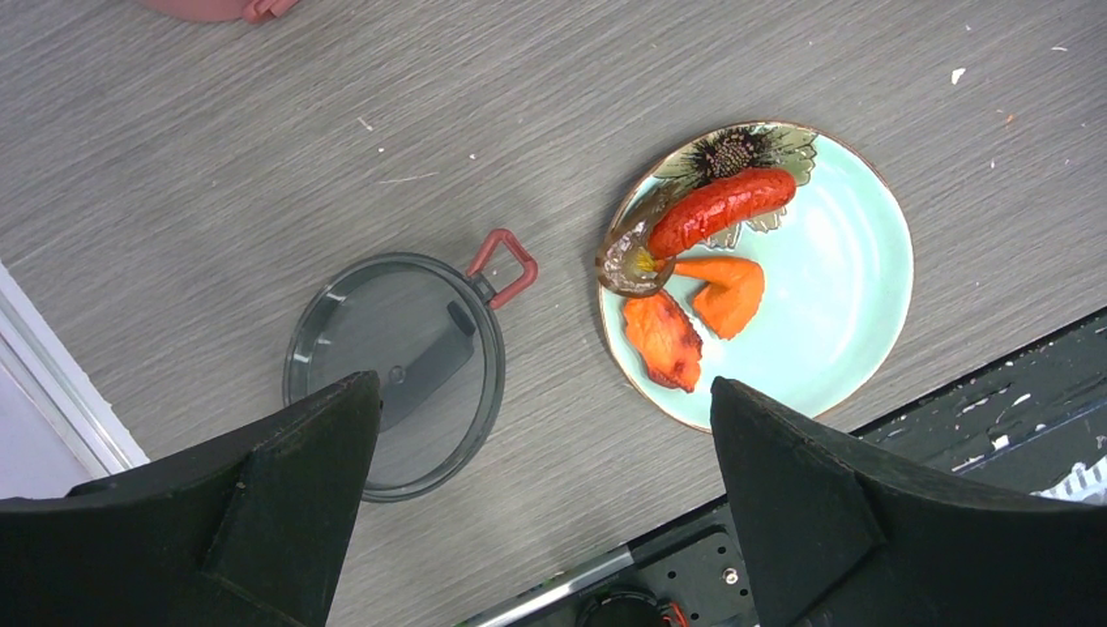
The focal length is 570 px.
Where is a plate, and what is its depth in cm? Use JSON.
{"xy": [808, 352], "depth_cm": 37.6}
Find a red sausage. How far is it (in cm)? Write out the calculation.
Location: (739, 196)
Edge pixels: (649, 238), (790, 174)
Size in the image = √((790 - 649)² + (238 - 174)²) = 155 px
Actual size ≈ 9.0 cm
Depth = focal length × actual size / size in the image = 570 × 9.0 / 155 = 33.1 cm
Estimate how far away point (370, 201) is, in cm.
35.2
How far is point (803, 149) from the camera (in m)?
0.339
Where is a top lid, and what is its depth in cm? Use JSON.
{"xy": [397, 320], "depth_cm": 36.7}
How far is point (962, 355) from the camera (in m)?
0.390
